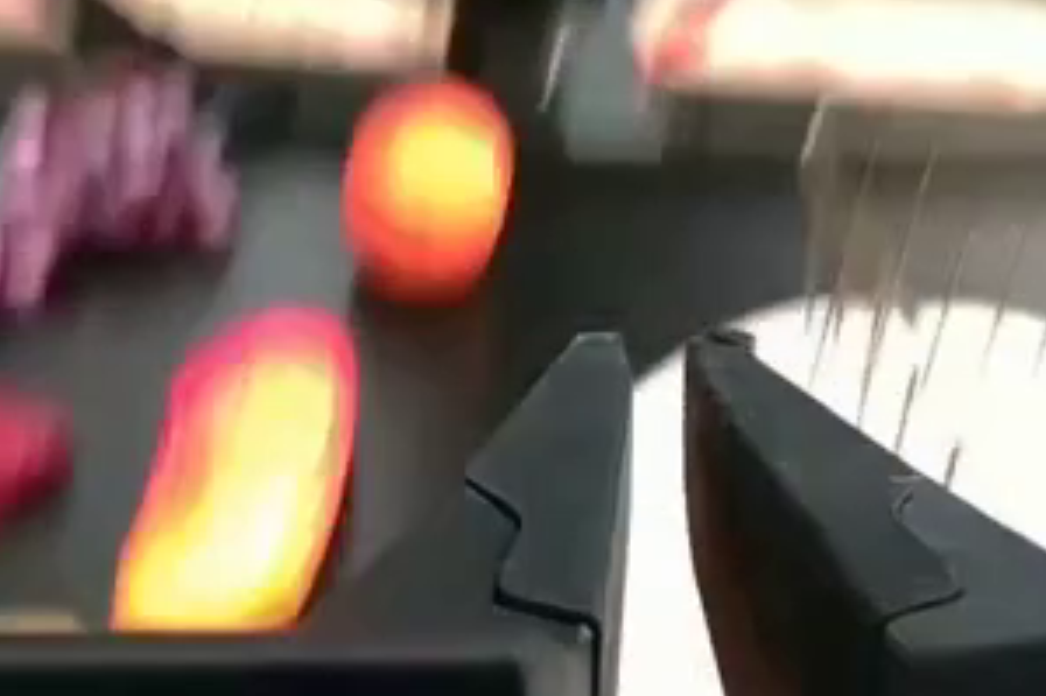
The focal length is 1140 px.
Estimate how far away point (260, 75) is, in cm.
53.5
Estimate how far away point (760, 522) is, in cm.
7.7
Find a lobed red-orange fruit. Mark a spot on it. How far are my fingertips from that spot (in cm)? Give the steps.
Where the fingertips would meet: pixel (681, 393), depth ≈ 10.9 cm
Lobed red-orange fruit: pixel (432, 141), depth ≈ 44.1 cm
Forward = object depth - fingertip depth = 44.1 - 10.9 = 33.2 cm
Right of the fingertips ≈ -6.4 cm
Down from the fingertips ≈ -4.1 cm
Straight-line distance = sqrt(forward^2 + right^2 + down^2) = sqrt(33.2^2 + (-6.4)^2 + (-4.1)^2) = 34.1 cm
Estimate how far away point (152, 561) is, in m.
0.317
